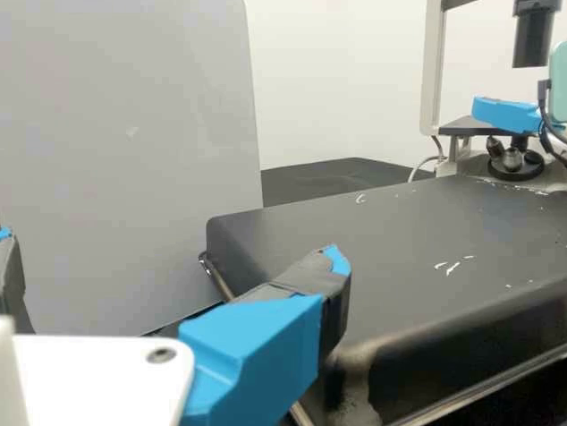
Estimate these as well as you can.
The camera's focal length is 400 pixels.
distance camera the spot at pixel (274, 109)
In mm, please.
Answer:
1318 mm.
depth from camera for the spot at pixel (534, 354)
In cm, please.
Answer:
25.6 cm.
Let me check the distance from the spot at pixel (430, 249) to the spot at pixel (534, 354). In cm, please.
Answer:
9.8 cm.
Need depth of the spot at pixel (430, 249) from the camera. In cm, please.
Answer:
32.3 cm.
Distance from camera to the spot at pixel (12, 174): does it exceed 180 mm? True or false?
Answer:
True.
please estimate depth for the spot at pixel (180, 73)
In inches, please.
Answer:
16.3 in.
